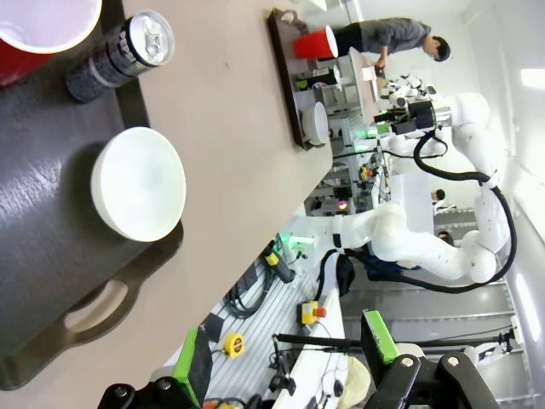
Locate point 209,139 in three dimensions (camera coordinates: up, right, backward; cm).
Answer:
(11.4, -8.8, -47.5)

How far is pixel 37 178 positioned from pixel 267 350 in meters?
0.838

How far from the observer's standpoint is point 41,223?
240 mm

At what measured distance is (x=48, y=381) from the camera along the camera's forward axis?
0.223m

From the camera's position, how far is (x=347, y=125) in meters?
1.814

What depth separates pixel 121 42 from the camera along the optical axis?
217 mm

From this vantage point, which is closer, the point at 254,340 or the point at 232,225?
the point at 232,225

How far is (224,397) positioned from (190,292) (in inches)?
17.41

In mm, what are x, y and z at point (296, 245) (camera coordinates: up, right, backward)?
(-111, 100, -981)

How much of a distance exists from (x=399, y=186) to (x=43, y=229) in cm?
194.2

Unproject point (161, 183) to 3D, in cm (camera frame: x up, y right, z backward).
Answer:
(3.0, -11.5, -32.8)

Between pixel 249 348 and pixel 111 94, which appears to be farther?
pixel 249 348

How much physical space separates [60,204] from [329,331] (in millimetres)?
1192

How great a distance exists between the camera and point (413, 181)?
6.004 feet

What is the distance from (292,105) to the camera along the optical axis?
0.721 meters

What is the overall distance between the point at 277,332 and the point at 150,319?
665 millimetres

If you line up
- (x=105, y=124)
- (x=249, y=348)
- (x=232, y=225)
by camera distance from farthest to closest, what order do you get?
(x=249, y=348)
(x=232, y=225)
(x=105, y=124)

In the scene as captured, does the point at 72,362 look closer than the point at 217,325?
Yes

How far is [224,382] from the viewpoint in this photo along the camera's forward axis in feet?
2.312

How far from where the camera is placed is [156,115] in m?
0.370

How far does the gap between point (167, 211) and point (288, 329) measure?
844 millimetres

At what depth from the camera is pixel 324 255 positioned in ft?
3.329

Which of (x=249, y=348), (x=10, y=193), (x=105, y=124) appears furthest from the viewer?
(x=249, y=348)
